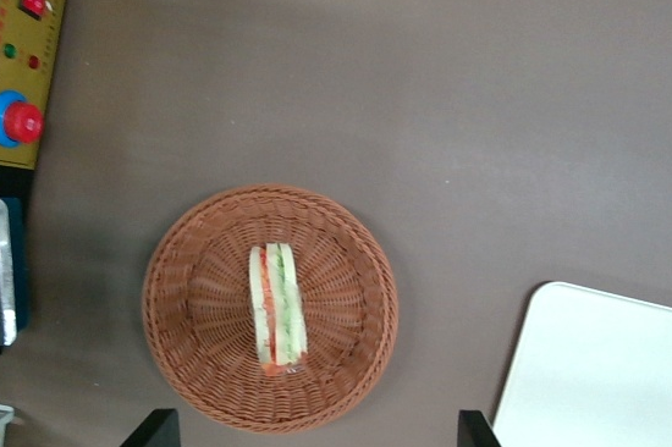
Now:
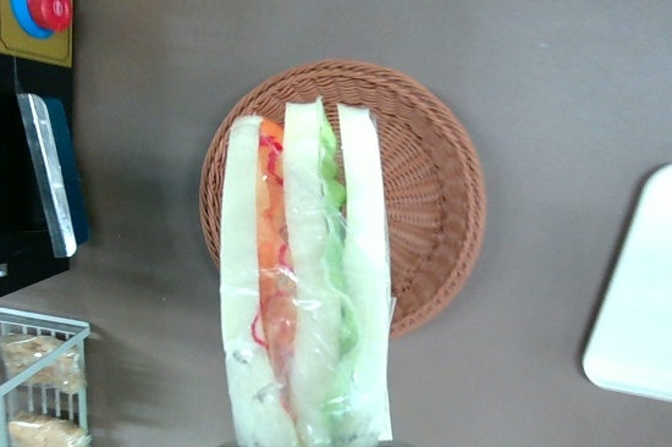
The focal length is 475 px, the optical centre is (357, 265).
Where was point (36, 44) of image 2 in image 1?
[4, 152]
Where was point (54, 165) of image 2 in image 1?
[6, 260]
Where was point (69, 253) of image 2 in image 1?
[7, 341]
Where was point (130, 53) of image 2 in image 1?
[90, 160]
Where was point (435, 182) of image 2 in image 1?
[357, 288]
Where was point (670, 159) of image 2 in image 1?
[549, 277]
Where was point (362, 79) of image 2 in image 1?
[296, 201]
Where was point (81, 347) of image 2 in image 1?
[1, 433]
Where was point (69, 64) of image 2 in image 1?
[31, 167]
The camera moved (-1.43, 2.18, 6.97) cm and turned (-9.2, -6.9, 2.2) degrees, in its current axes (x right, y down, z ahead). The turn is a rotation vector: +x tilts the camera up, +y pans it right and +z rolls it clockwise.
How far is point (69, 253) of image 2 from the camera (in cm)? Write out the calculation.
In image 1: (7, 341)
Lens distortion: small
With the camera's turn undone = (7, 341) rotated by (9.2, 6.9, -2.2) degrees = (94, 272)
Shift in x = 94 - 69 = 25 px
Pixels from centre = 94 - 357 = -263 px
Depth = (focal length × move right - pixels from centre × move ahead) / shift = (475 × (-1.43) - (-263) × 6.97) / 25 = (-679.25 - (-1833.11)) / 25 = 1153.86 / 25 = 46.2 cm
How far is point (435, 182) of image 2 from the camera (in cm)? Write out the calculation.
In image 1: (357, 288)
Lens distortion: small
With the camera's turn undone = (357, 288) rotated by (9.2, 6.9, -2.2) degrees = (414, 210)
Shift in y = 210 - 182 = 28 px
Pixels from centre = 210 - 265 = -55 px
Depth = (focal length × move down - pixels from centre × move ahead) / shift = (475 × 2.18 - (-55) × 6.97) / 28 = (1035.5 - (-383.35)) / 28 = 1418.85 / 28 = 50.7 cm
